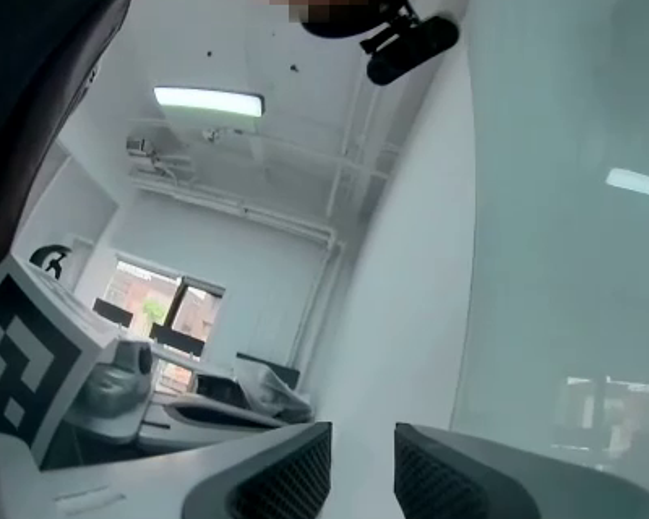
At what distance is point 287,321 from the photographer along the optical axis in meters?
3.269

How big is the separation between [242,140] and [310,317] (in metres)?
2.768

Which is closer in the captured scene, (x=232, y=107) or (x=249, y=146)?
(x=232, y=107)

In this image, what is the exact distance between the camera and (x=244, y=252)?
3.664 metres

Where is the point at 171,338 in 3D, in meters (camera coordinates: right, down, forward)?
(-2.151, 1.000, 3.080)

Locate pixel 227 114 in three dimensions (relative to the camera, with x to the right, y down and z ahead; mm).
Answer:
(-1317, -1967, 3144)

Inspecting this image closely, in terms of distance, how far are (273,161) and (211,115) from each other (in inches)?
43.06

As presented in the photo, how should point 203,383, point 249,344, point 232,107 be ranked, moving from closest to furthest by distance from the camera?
point 203,383
point 232,107
point 249,344

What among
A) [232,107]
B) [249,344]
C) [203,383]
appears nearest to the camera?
[203,383]

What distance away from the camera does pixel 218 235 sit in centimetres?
375.5

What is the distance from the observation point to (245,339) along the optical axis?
3.150 metres

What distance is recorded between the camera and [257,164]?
380.2 cm

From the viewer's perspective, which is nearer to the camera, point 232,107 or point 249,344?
point 232,107

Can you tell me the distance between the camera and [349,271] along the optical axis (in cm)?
356.1

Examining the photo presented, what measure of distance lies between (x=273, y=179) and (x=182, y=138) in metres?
1.728

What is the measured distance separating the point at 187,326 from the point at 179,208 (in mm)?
1921

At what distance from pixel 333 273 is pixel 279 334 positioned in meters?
1.141

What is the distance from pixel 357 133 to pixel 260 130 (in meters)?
1.396

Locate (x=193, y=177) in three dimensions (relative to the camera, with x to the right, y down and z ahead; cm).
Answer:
(-205.0, -132.1, 374.9)

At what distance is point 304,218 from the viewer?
3.660 meters

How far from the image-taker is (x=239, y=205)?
3.583 metres

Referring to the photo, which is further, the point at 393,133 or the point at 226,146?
the point at 226,146

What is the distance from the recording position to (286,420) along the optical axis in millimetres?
1059
